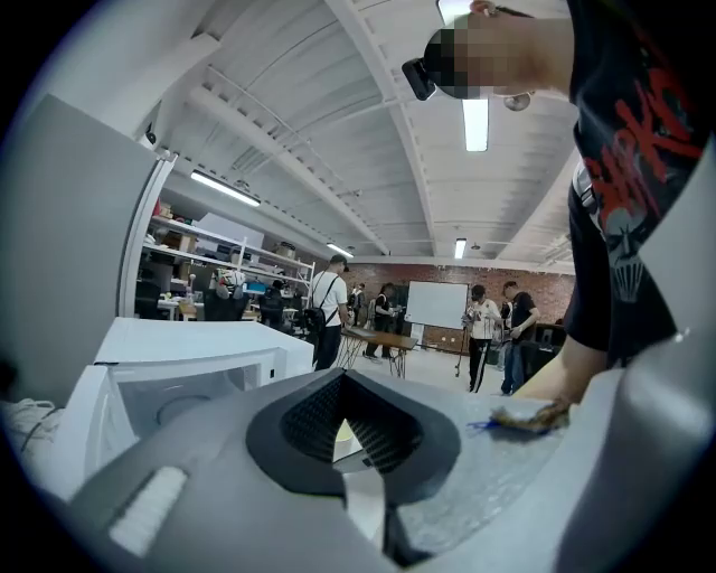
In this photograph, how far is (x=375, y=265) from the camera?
5093 millimetres

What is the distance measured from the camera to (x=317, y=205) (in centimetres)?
313.7

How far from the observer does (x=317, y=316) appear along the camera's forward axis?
159.3 centimetres

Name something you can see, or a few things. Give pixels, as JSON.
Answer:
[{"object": "microwave", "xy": [185, 385]}]

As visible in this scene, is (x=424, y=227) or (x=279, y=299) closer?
(x=279, y=299)

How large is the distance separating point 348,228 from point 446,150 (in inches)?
115.67

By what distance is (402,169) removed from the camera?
1929 mm

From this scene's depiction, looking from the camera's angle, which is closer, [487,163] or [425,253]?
[487,163]

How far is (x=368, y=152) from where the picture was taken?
1729 mm

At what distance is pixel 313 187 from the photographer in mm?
2255

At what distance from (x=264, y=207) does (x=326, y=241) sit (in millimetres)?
1983

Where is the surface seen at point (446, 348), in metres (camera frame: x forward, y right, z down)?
(3.916, 2.229, 1.670)

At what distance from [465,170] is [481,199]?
718 mm

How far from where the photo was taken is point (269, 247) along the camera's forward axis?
17.001ft

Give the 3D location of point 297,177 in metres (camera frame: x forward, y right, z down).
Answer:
(2.029, -0.873, -1.475)

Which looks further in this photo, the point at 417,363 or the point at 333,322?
the point at 417,363

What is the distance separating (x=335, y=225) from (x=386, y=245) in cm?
160.6

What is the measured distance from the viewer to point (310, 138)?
1550mm
